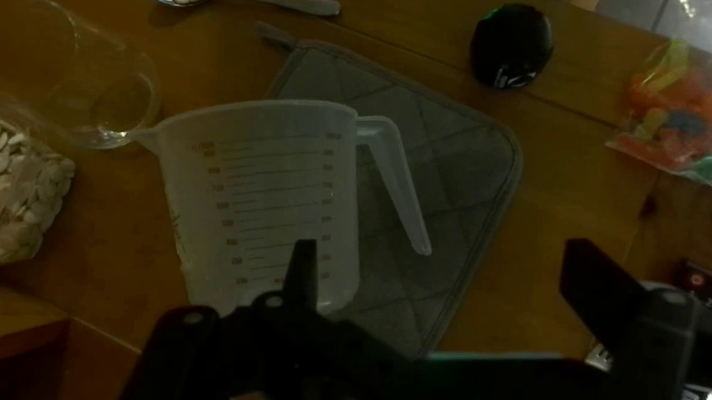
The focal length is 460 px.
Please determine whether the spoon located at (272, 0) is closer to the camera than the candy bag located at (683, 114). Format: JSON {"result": false}
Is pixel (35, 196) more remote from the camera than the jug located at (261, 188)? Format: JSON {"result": true}
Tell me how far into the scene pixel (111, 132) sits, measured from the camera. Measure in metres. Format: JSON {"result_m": 0.386}
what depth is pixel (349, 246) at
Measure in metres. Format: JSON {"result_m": 0.271}
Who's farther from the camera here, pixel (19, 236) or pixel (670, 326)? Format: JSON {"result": "pixel (19, 236)"}
